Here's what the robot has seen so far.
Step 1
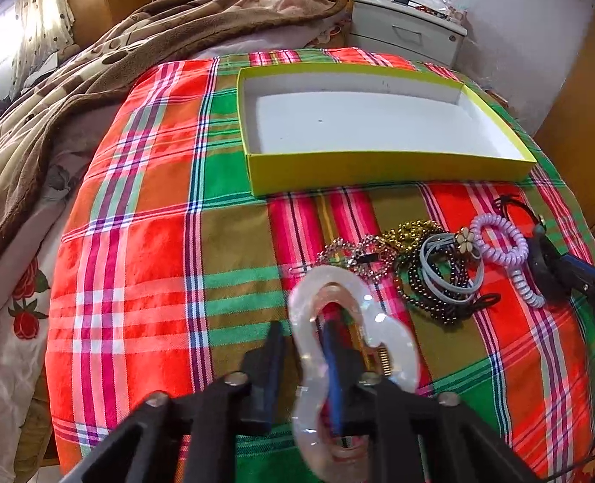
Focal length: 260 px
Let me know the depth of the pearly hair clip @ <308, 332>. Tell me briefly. It's about 10.5 cm away.
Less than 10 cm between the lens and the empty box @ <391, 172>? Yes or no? no
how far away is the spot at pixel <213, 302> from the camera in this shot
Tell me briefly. About 13.1 cm.
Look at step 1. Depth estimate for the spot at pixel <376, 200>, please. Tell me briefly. It's roughly 17.0 cm from the lens.
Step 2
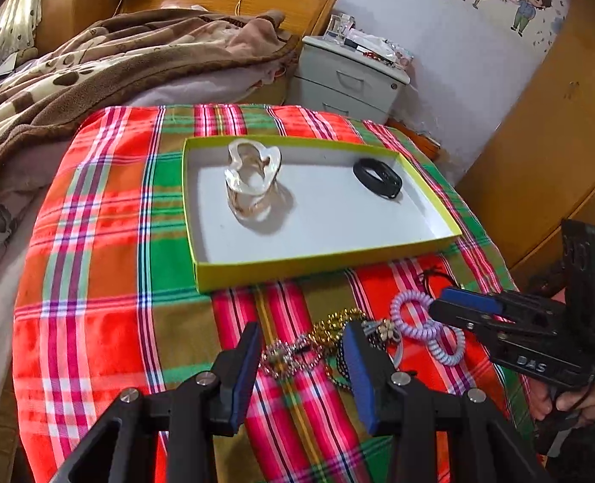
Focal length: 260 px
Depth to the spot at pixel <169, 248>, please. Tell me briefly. That's 18.6 cm.
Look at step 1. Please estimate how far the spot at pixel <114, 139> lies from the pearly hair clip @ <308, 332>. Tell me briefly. approx 26.1 cm
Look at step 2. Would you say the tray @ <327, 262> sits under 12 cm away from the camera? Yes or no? no
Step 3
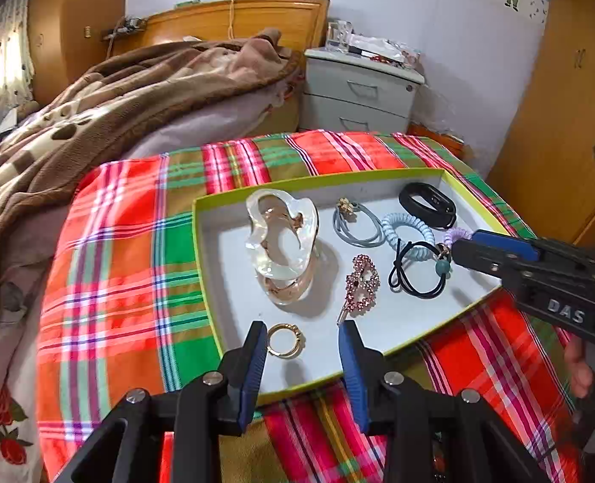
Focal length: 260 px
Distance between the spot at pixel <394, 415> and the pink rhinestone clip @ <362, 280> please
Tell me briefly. About 13.3 cm, straight-line.
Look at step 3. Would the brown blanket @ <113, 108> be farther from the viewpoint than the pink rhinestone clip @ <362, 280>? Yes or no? yes
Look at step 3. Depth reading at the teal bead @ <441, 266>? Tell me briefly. It's about 19.6 cm away.
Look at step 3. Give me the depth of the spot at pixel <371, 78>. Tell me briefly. The camera is 72.8 cm from the spot at pixel <371, 78>.
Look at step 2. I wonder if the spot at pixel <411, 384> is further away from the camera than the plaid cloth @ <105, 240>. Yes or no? no
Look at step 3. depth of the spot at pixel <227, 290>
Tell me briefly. Its depth is about 17.5 cm.
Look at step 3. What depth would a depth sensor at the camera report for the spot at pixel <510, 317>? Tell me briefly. Roughly 17.8 cm.
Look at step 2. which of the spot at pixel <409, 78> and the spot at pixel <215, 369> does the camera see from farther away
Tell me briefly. It would be the spot at pixel <409, 78>.
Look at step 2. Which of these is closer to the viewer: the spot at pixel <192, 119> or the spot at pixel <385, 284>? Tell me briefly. The spot at pixel <385, 284>, I think.
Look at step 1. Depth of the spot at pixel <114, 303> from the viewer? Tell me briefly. Estimated at 12.5 cm.
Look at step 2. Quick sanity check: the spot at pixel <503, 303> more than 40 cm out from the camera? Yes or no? no
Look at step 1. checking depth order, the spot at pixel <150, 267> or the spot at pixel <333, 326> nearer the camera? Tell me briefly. The spot at pixel <333, 326> is closer.
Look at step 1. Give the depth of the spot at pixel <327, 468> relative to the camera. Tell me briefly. That's 7.6 cm.
